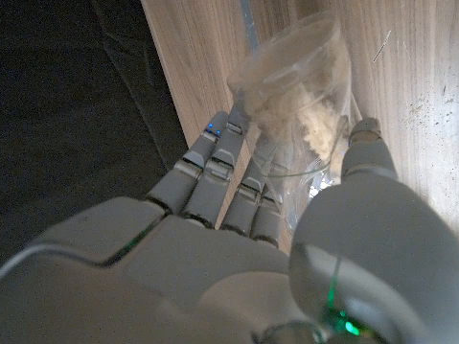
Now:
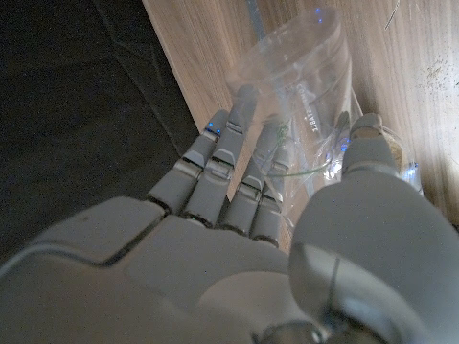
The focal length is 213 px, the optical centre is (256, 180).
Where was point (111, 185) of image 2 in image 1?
[80, 180]
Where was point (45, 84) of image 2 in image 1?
[18, 65]
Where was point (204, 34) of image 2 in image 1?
[199, 39]
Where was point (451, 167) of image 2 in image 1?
[427, 202]
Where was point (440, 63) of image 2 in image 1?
[422, 101]
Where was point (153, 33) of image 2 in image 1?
[148, 30]
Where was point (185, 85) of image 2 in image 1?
[175, 87]
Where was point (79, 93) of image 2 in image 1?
[56, 79]
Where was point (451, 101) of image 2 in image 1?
[430, 138]
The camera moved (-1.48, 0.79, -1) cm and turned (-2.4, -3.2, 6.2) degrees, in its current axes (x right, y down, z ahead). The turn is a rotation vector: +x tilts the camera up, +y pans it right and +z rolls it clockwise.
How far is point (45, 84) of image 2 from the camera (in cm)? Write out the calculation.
Match in image 1: (18, 65)
Lens distortion: small, but non-square pixels can throw off triangulation
Depth by eye ≈ 36.3 cm
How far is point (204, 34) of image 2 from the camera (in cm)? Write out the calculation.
Match in image 1: (199, 39)
Lens distortion: small, but non-square pixels can throw off triangulation
Depth by eye ≈ 45.1 cm
